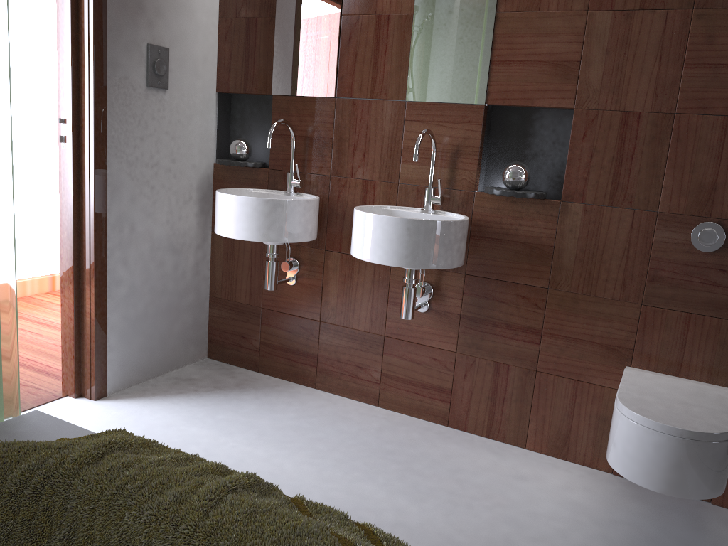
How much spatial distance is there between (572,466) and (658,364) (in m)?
0.49

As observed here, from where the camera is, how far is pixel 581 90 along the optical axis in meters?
2.15

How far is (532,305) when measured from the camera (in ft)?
7.63

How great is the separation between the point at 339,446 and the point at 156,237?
46.3 inches

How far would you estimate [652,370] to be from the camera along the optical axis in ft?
7.10

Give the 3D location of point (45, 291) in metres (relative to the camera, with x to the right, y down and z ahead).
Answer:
(-2.03, 0.12, 4.02)

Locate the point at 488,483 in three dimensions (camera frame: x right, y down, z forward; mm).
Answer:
(422, 717, 2145)

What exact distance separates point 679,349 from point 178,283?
2.04m

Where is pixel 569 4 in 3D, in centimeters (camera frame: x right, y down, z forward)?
(69, -91, 213)

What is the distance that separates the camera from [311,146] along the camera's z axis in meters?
2.67

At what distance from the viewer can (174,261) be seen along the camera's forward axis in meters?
2.80

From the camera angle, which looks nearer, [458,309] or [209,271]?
[458,309]

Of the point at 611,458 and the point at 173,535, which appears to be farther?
the point at 611,458

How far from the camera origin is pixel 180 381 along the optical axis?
110 inches

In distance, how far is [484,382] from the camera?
2.46 metres

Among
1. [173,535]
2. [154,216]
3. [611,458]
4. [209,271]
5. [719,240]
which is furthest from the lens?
[209,271]

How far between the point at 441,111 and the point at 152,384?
1673 mm

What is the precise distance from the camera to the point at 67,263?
244cm

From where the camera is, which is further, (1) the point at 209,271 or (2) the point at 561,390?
(1) the point at 209,271

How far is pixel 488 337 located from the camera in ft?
7.96

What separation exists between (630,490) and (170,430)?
165 centimetres

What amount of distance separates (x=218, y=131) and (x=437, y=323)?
1351 mm

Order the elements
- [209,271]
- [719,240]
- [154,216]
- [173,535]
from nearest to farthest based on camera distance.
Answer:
[173,535]
[719,240]
[154,216]
[209,271]
